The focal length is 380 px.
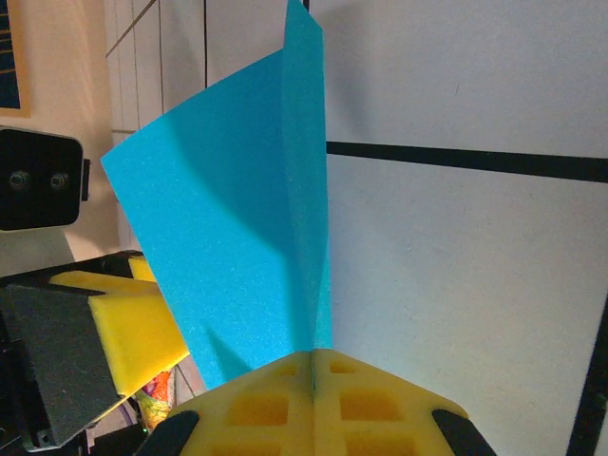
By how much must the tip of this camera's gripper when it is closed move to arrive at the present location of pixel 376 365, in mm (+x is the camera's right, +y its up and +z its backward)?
(20, -7, -22)

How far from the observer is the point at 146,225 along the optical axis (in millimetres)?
118

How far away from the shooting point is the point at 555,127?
0.222 feet

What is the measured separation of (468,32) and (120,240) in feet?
2.159

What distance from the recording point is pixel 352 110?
11.2 cm

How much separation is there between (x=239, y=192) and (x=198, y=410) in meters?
0.060

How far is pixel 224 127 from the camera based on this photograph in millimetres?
103

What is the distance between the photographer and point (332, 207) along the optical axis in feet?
0.412

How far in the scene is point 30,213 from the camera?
0.160m

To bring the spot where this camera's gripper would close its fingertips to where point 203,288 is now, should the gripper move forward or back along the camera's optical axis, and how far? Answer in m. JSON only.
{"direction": "forward", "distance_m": 0.026}

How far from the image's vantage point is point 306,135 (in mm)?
104

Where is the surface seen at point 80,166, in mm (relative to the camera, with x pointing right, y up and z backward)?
(-108, 32, -180)

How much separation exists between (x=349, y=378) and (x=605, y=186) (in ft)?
0.187

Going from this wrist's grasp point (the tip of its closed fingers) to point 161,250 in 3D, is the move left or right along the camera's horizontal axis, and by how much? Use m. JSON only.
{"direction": "left", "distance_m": 0.048}

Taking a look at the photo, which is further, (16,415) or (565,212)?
(16,415)

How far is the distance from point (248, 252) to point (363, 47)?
0.068 meters

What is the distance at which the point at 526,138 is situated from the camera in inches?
2.83

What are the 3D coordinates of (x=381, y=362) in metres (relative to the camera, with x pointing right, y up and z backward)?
(0.023, -0.039, -0.113)

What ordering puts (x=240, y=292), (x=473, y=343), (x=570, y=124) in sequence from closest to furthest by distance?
(x=570, y=124) < (x=473, y=343) < (x=240, y=292)

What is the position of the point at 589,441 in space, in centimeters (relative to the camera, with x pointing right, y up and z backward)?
(5.2, -3.8, -6.8)

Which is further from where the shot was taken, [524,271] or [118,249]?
[118,249]

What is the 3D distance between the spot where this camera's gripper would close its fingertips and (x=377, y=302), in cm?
3.0

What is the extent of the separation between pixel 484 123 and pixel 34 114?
2.145 ft

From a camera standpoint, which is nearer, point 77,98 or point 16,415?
point 16,415

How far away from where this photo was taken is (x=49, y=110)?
55.3 centimetres

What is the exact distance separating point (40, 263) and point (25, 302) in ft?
0.149

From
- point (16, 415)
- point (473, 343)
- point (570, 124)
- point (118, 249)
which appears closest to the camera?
point (570, 124)
